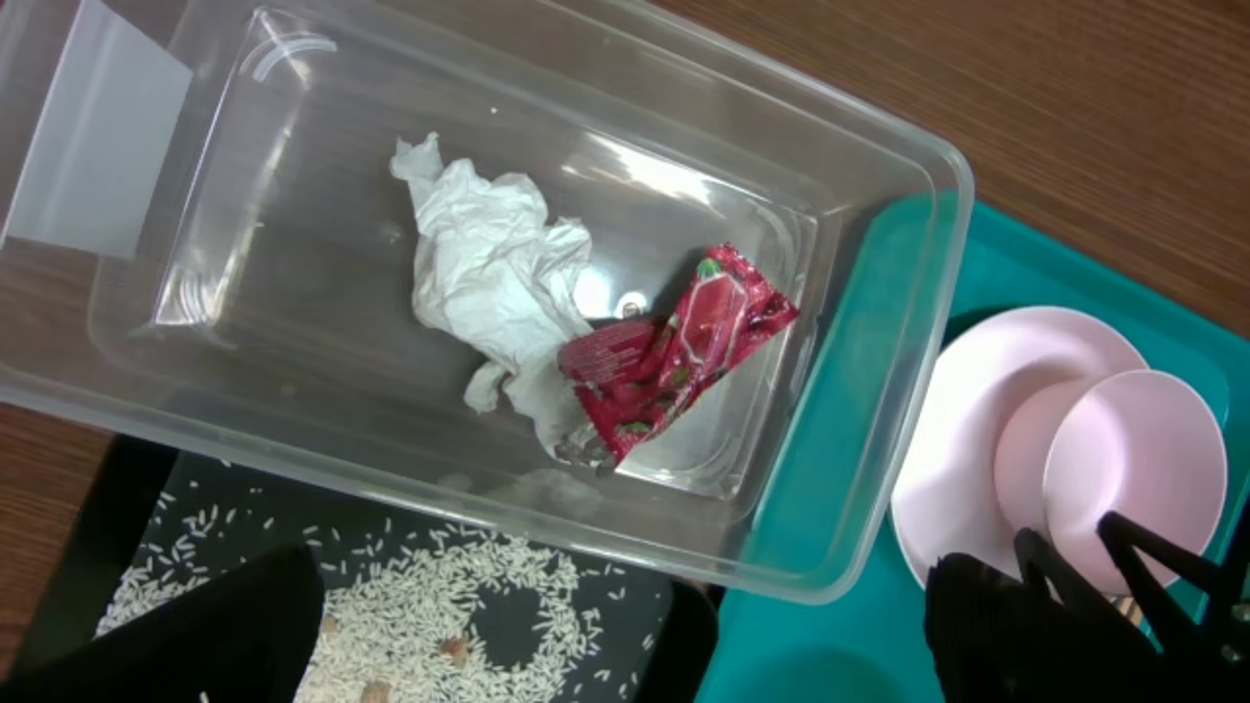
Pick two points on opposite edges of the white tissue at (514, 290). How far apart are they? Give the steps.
Actual span ≈ 7.1 cm
Edges: (413, 307), (575, 281)
Span in pixels = √((575 − 413)² + (307 − 281)²) = 164 px
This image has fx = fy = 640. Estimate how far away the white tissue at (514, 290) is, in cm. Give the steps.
Depth = focal length × actual span / span in pixels = 640 × 7.1 / 164 = 27.7 cm
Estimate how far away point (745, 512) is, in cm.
33.6
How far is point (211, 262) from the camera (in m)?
0.286
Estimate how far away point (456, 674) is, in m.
0.314
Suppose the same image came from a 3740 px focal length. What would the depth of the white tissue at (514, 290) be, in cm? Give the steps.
Depth = focal length × actual span / span in pixels = 3740 × 7.1 / 164 = 161.9 cm
